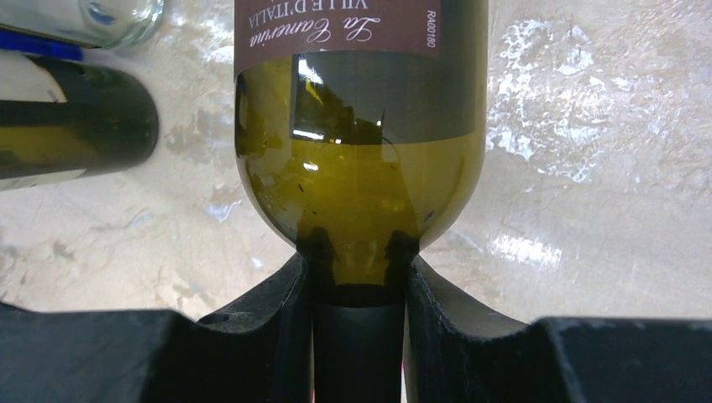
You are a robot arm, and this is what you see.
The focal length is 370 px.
Input: Report the depth value at the spot at pixel (129, 129). In inches, please.
Output: 9.4 inches
Input: Depth of the spot at pixel (19, 256) from the viewer, in inches?
Output: 12.7 inches
Input: Need depth of the spot at pixel (327, 156) from the camera. In inches, please.
Output: 3.5 inches
Input: Say the depth of the spot at pixel (298, 161). In inches, please.
Output: 3.6 inches
Input: Does the spot at pixel (126, 301) sit beyond the 30 inches mark from the camera?
Output: no
Input: What is the distance between the camera and the spot at pixel (358, 44), in inches?
Output: 3.2 inches
